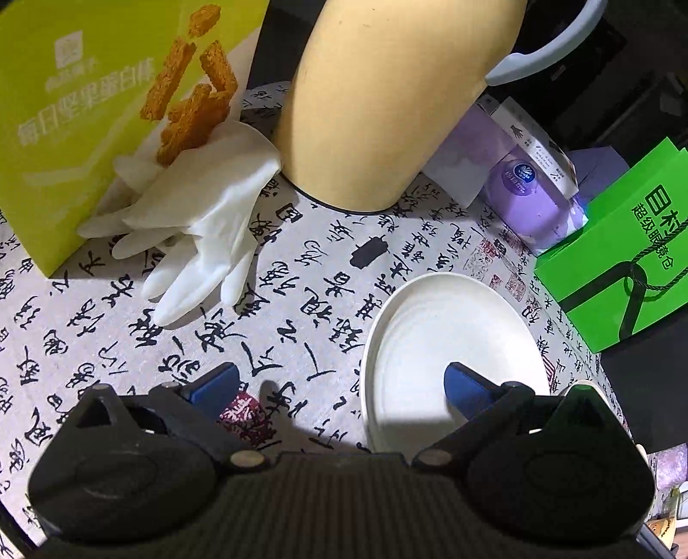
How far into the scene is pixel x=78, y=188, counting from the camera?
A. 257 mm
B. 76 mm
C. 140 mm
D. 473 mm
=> C. 140 mm
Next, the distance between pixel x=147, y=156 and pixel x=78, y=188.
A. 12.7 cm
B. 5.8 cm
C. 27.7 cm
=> B. 5.8 cm
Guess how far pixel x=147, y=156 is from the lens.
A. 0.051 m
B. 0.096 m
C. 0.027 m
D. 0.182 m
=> D. 0.182 m
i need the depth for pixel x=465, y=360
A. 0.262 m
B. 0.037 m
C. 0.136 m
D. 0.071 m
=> A. 0.262 m
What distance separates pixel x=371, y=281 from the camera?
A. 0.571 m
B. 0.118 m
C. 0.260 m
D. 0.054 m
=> C. 0.260 m
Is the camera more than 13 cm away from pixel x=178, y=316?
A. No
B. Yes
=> B. Yes
